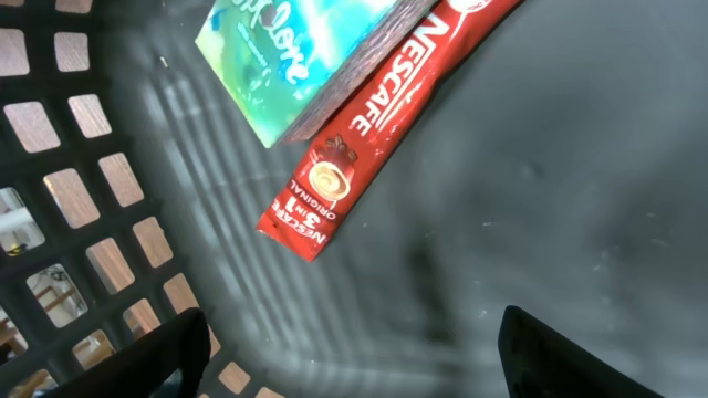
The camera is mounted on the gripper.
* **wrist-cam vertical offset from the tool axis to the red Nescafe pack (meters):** up 0.029
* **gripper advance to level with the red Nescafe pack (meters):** 0.064
